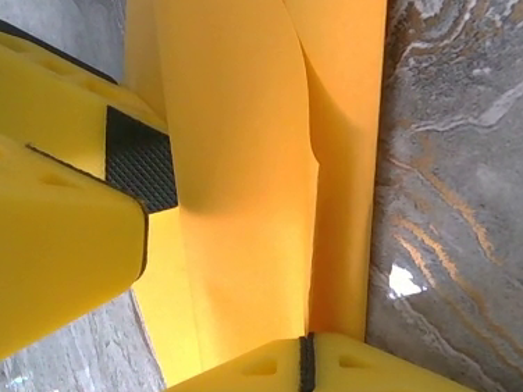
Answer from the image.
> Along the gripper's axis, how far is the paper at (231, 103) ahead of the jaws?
3.4 centimeters.
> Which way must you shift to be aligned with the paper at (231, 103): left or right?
Confirmed: left.
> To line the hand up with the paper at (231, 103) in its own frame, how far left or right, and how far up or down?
Move 1.5 centimeters left and 3.5 centimeters up.
